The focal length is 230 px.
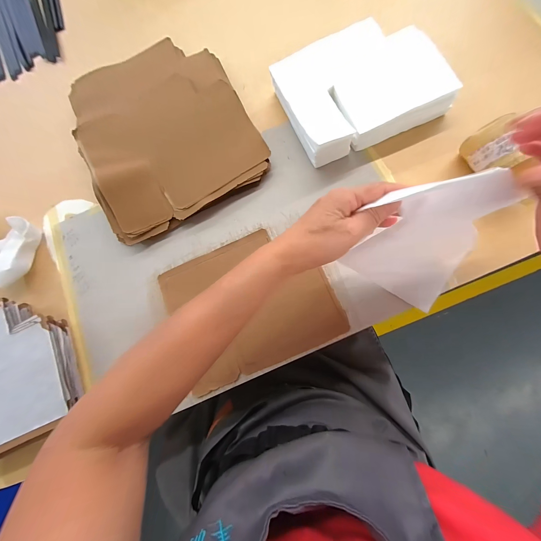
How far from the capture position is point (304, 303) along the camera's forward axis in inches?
13.12

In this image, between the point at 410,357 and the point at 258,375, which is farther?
the point at 410,357

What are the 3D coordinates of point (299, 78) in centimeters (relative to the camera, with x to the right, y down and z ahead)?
(4.5, -29.6, 35.4)

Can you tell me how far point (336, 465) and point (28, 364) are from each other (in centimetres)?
40.0

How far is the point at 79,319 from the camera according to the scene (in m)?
0.362

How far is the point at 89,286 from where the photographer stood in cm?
37.2

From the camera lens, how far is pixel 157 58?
1.269 ft

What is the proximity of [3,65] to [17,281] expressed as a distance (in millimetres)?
424

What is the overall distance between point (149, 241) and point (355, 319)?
0.340 meters

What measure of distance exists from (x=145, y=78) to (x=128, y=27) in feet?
0.711

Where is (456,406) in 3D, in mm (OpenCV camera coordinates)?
(732, 536, 900)

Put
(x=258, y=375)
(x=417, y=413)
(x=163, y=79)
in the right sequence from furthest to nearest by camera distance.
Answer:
1. (x=417, y=413)
2. (x=163, y=79)
3. (x=258, y=375)

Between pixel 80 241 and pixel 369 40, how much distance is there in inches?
21.96

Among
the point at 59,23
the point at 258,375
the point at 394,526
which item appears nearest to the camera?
the point at 394,526

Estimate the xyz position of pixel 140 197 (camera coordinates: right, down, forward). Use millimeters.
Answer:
(-199, -112, 349)

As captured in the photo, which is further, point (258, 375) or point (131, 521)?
point (258, 375)

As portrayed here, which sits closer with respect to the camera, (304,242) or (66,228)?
(304,242)

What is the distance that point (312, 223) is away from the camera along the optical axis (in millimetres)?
205

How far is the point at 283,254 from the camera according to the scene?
0.202 metres

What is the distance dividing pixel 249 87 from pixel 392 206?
362 mm

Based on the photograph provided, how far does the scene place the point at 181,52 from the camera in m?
0.406

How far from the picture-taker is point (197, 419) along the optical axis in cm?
42.0

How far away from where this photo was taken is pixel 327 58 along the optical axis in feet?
1.161
